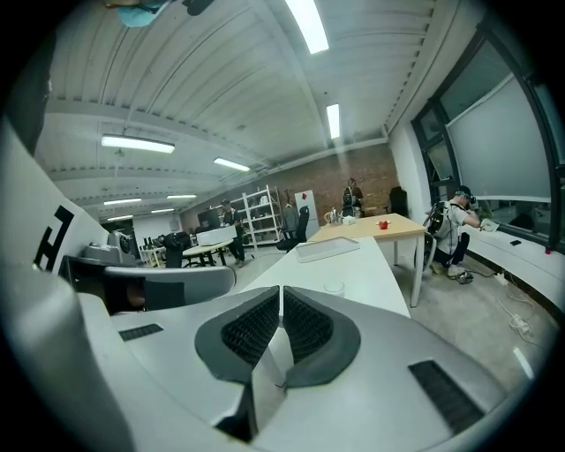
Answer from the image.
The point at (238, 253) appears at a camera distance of 3.008 metres.
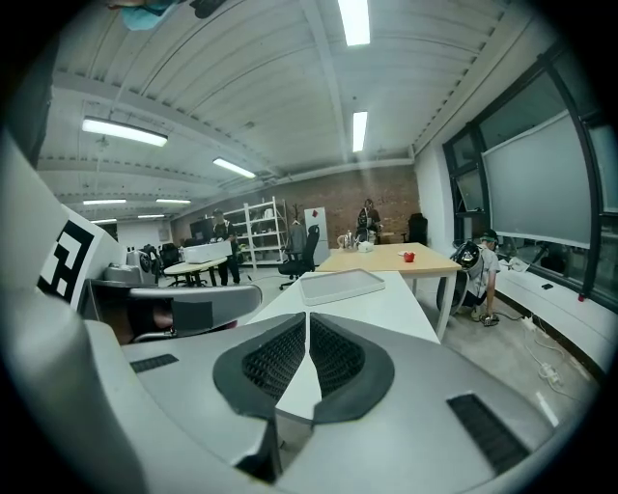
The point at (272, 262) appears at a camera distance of 4.130 metres.
